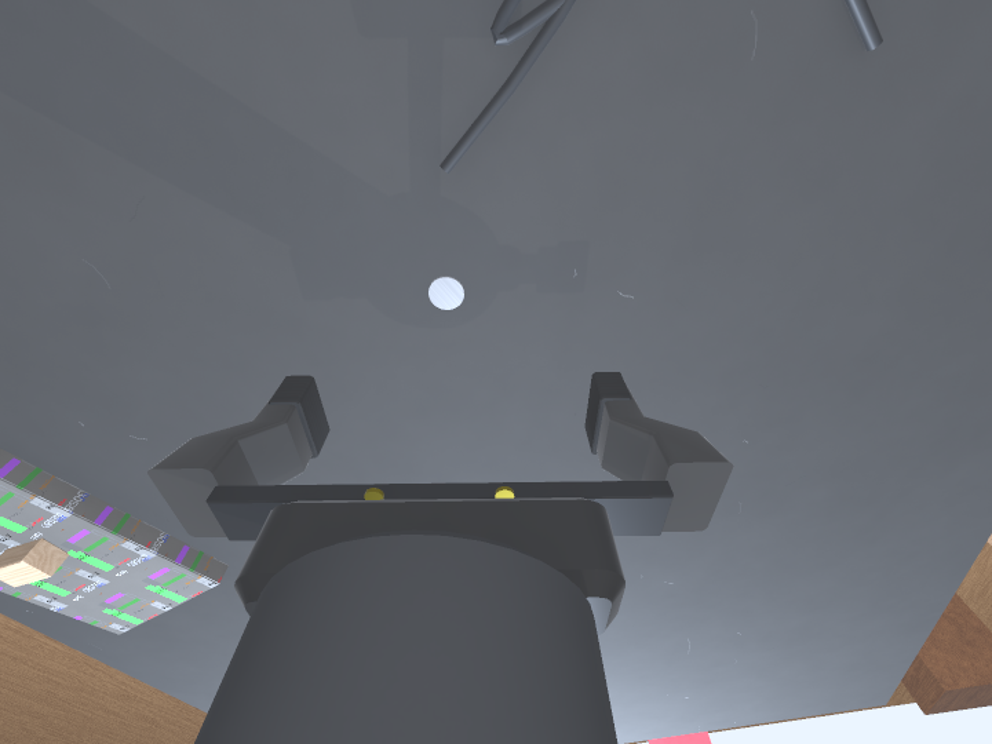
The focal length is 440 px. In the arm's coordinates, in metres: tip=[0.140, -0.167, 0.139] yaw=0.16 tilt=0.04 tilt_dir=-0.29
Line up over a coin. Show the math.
Coin: pixel (447, 292)
Going straight down, the gripper lands at: (462, 276)
Gap right in the image ≈ -0.009 m
Gap up in the image ≈ -0.009 m
Image right, in the arm's axes = (cos(yaw), sin(yaw)) = (cos(0.16), sin(0.16)) = (0.987, 0.159)
Image up, in the arm's axes = (-sin(yaw), cos(yaw)) = (-0.159, 0.987)
Move = gap right * image right + gap up * image up = -0.009 * (0.987, 0.159) + (-0.009) * (-0.159, 0.987) = (-0.007, -0.010) m
New position = tip + move = (0.140, -0.167) + (-0.007, -0.010) = (0.133, -0.177) m
Distance to move = sqrt((-0.007)^2 + (-0.010)^2) = 0.012 m
Lined up already (within 0.02 m)? 0.012 < 0.02, so yes
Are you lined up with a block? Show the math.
Block: pixel (31, 562)
Going straight down, the gripper lands at: (462, 276)
Gap right in the image ≈ -0.345 m
Gap up in the image ≈ -0.210 m
Image right, in the arm's axes = (cos(yaw), sin(yaw)) = (cos(0.16), sin(0.16)) = (0.987, 0.159)
Image up, in the arm's axes = (-sin(yaw), cos(yaw)) = (-0.159, 0.987)
Move = gap right * image right + gap up * image up = -0.345 * (0.987, 0.159) + (-0.210) * (-0.159, 0.987) = (-0.307, -0.262) m
New position = tip + move = (0.140, -0.167) + (-0.307, -0.262) = (-0.167, -0.429) m
Distance to move = sqrt((-0.307)^2 + (-0.262)^2) = 0.404 m
Lined up (within 0.02 m)? 0.404 >= 0.02, so no
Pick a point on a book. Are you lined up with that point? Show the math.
Book: pixel (102, 550)
Going straight down, the gripper lands at: (462, 276)
Gap right in the image ≈ -0.311 m
Gap up in the image ≈ -0.224 m
Image right, in the arm's axes = (cos(yaw), sin(yaw)) = (cos(0.16), sin(0.16)) = (0.987, 0.159)
Image up, in the arm's axes = (-sin(yaw), cos(yaw)) = (-0.159, 0.987)
Move = gap right * image right + gap up * image up = -0.311 * (0.987, 0.159) + (-0.224) * (-0.159, 0.987) = (-0.271, -0.271) m
New position = tip + move = (0.140, -0.167) + (-0.271, -0.271) = (-0.131, -0.438) m
Distance to move = sqrt((-0.271)^2 + (-0.271)^2) = 0.383 m
Lined up (within 0.02 m)? 0.383 >= 0.02, so no
